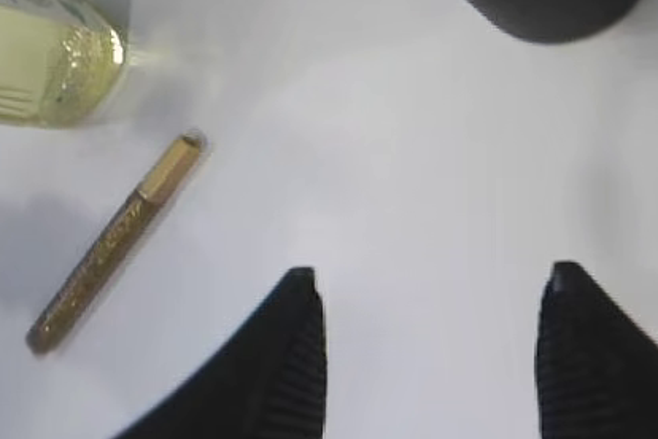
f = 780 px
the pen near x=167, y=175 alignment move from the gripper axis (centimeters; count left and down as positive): +11.4, +9.6
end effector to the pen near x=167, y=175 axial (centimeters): 21.8
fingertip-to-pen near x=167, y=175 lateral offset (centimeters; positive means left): +11.4
